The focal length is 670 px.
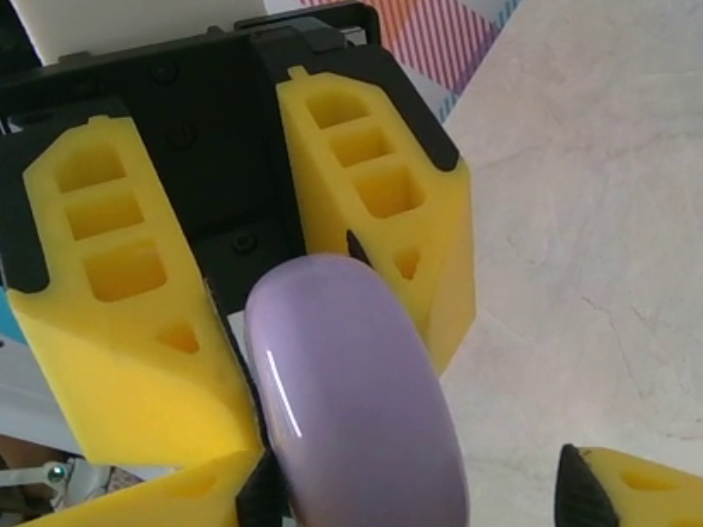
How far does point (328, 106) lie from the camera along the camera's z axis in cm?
12.8

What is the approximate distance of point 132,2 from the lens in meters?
0.15

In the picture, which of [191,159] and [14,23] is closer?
[191,159]

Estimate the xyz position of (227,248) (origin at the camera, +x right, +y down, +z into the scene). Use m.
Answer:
(-0.030, -0.004, 0.165)

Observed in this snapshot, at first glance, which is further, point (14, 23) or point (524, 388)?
point (524, 388)

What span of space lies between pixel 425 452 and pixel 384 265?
1.31 inches

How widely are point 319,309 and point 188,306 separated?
0.079 feet

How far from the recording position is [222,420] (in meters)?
0.09

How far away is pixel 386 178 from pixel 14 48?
0.484 feet

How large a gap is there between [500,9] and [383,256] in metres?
0.69

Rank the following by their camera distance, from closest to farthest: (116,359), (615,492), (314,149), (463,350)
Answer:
(615,492) < (116,359) < (314,149) < (463,350)

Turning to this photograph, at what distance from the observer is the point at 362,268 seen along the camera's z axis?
89 mm

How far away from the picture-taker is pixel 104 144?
0.390 feet

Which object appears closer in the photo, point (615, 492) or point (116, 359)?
point (615, 492)

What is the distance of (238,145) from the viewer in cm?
15.4

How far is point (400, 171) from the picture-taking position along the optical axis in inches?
4.54

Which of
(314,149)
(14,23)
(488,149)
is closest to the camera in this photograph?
(314,149)

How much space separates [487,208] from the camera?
558 millimetres

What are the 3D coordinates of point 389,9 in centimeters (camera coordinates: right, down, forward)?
(4.1, -26.9, 69.7)

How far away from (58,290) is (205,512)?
43 millimetres

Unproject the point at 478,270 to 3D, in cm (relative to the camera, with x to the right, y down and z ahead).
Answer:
(10.3, 0.5, 53.5)

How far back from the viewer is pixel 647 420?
1.114 ft

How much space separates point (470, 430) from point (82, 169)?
0.40 metres
